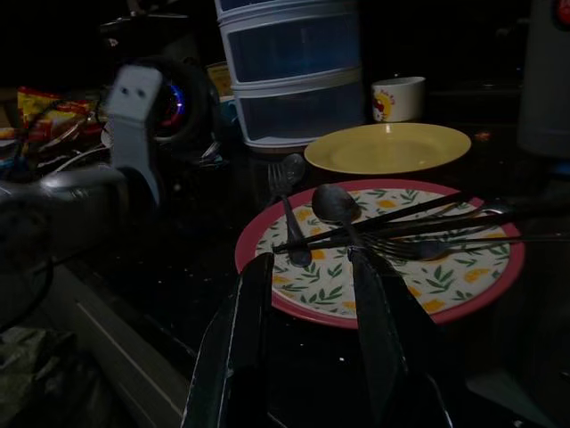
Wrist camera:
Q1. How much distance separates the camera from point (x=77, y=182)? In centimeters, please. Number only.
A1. 29

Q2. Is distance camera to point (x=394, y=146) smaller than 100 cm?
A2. yes

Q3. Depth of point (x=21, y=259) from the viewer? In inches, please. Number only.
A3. 10

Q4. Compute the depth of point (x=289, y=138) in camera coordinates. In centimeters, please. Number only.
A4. 58

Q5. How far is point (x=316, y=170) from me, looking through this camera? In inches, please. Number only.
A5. 19

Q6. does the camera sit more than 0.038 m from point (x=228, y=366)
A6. yes

